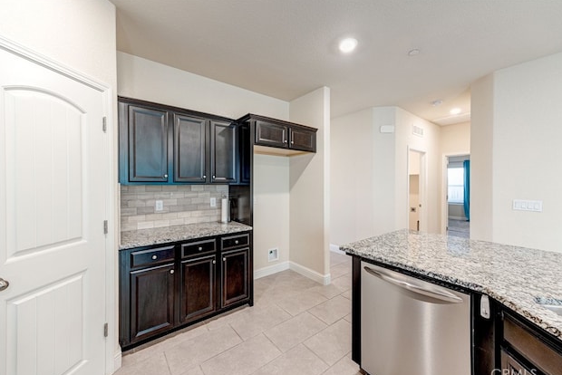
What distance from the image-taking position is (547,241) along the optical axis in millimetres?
2476

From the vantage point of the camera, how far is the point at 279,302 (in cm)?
273

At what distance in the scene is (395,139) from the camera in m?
4.11

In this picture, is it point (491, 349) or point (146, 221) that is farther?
point (146, 221)

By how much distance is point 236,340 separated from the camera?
6.80ft

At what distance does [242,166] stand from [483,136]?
10.7ft

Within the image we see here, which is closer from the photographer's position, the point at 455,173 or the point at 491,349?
the point at 491,349

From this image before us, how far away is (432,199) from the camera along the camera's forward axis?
5218mm

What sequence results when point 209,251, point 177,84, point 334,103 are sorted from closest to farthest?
1. point 209,251
2. point 177,84
3. point 334,103

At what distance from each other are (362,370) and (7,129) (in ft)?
8.87

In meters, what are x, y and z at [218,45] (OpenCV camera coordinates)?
(-0.64, -1.45, 2.29)

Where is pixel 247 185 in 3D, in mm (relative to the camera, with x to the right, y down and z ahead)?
(-415, -26, 2723)

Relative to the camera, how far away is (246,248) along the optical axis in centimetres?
258

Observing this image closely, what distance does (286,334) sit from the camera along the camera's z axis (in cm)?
215

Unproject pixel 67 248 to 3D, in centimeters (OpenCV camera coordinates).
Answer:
(-138, 40, 144)

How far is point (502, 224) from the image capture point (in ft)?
9.03

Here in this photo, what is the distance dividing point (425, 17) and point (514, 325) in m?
2.24

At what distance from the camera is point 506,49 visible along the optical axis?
7.67 feet

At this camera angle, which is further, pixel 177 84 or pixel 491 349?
pixel 177 84

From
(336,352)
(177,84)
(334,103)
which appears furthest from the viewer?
(334,103)

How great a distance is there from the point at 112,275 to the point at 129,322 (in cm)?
51

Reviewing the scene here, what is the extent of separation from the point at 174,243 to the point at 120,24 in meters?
2.02

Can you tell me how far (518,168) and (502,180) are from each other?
200mm
